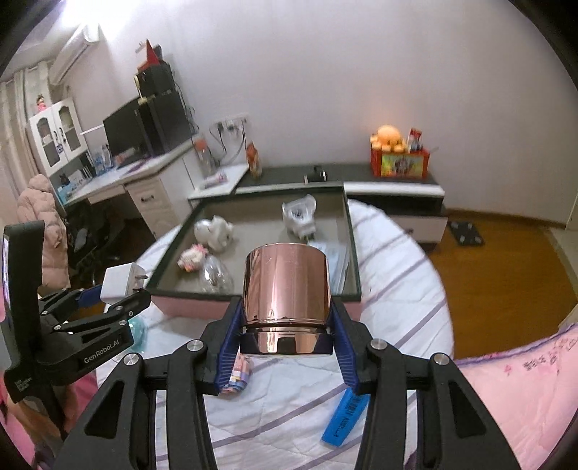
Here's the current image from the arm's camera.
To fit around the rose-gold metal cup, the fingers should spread 42 mm.
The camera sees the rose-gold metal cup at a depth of 100 mm.
